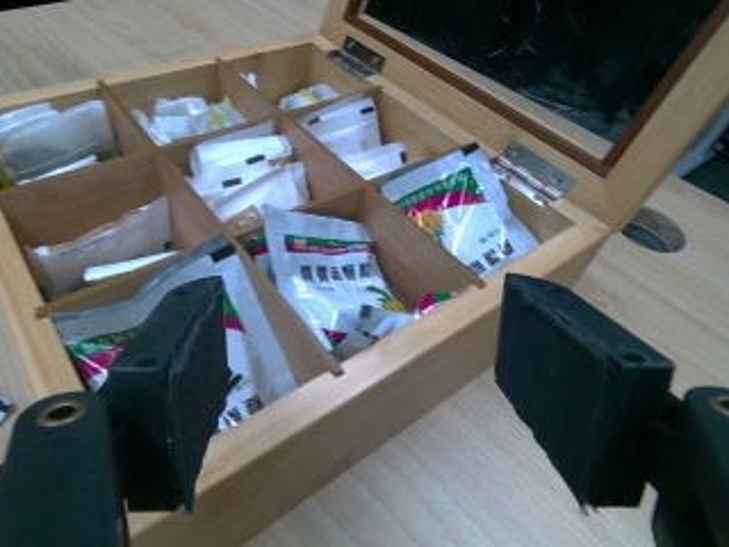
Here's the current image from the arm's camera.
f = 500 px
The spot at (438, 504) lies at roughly 20.9 cm from the camera.
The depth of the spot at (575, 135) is 24.6 cm.
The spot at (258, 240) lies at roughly 19.3 cm from the camera.
